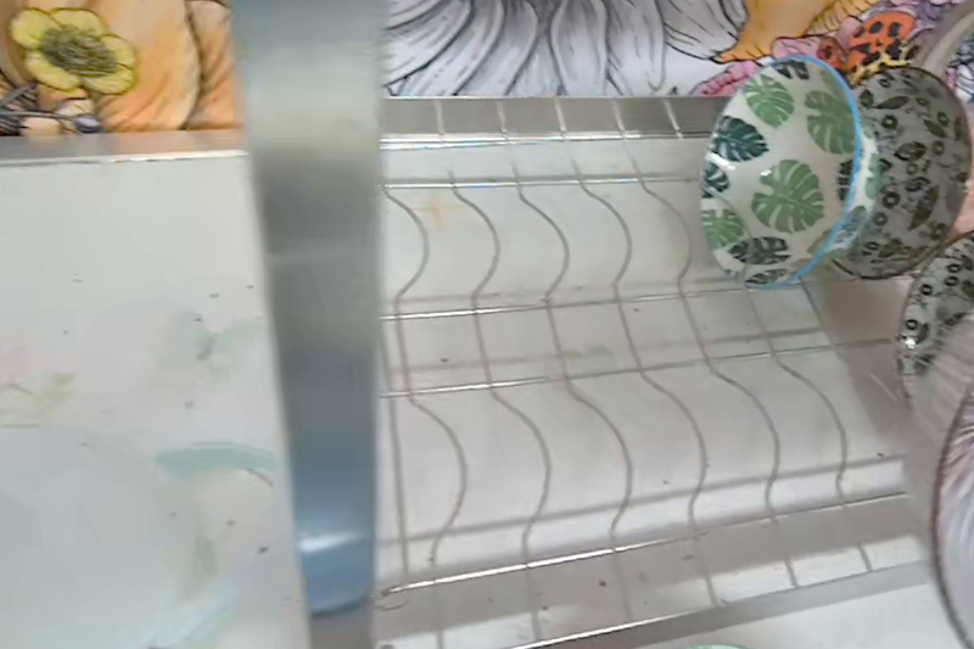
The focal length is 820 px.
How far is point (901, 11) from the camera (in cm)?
63.4
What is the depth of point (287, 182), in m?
0.124
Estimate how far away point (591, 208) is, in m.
0.528
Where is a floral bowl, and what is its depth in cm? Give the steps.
Pixel: (919, 129)
Edges: (898, 274), (921, 70)
Apparent size = sqrt((921 - 898)**2 + (274 - 70)**2) = 205 px
Physical size ~ 11.4 cm
Distance from the camera = focal length * physical size / apparent size = 820 * 11.4 / 205 = 45.6 cm
